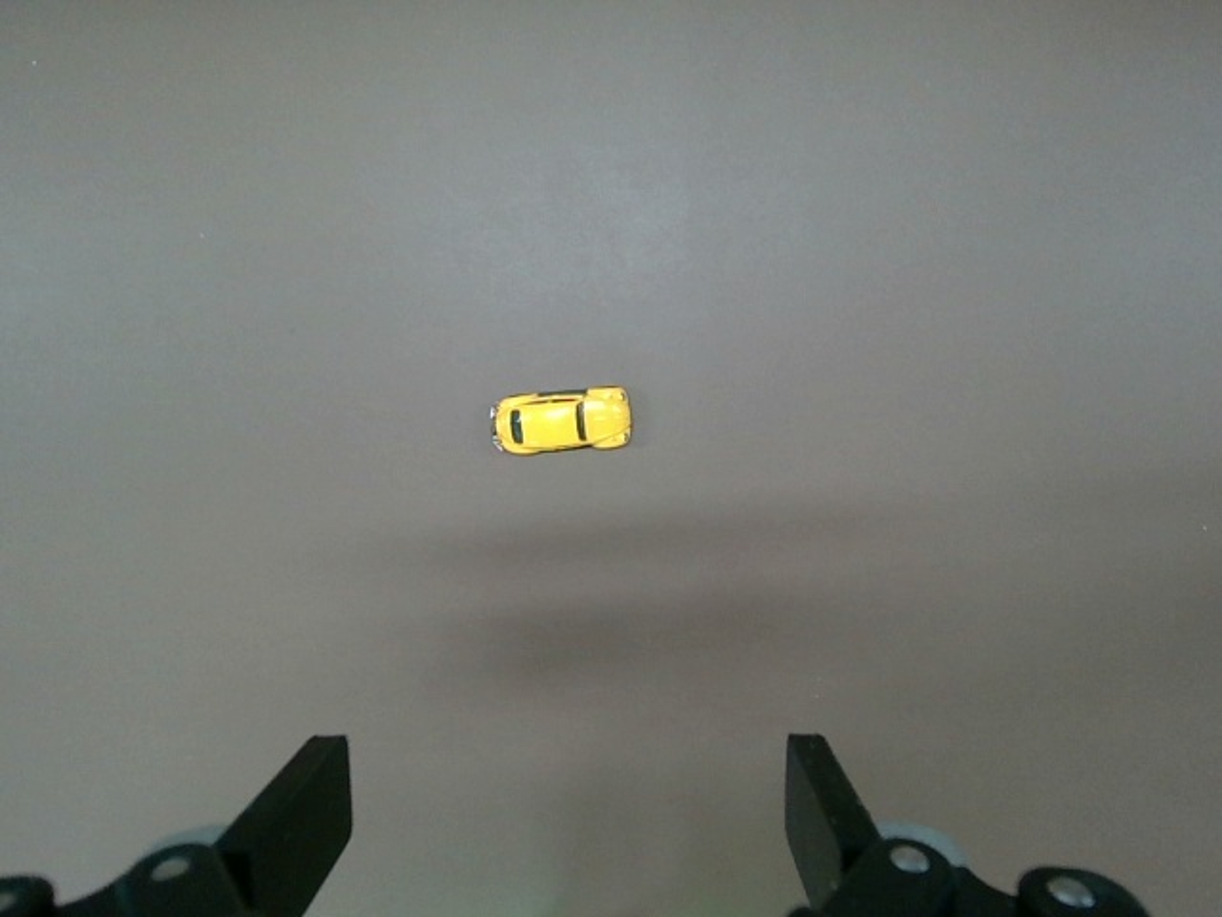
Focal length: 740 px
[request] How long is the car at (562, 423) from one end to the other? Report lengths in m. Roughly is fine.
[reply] 0.11 m
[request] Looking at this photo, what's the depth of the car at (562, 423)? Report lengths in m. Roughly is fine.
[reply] 0.57 m
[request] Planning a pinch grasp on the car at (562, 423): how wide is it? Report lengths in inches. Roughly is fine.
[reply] 2 in
